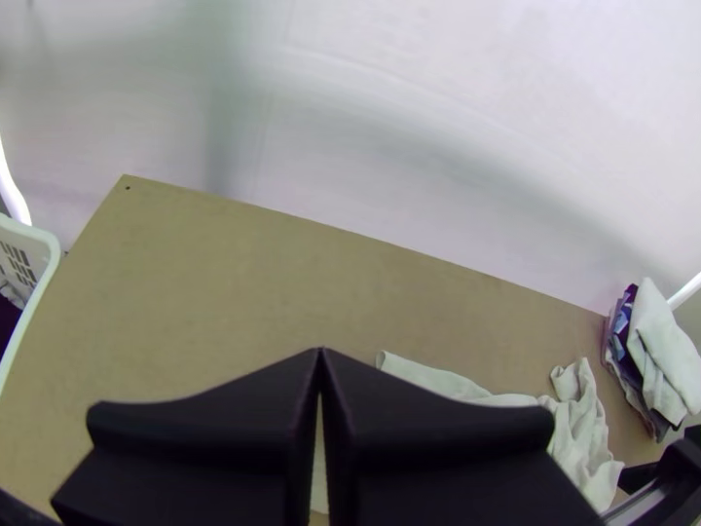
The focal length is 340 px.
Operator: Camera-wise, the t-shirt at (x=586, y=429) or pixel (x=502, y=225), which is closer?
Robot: the t-shirt at (x=586, y=429)
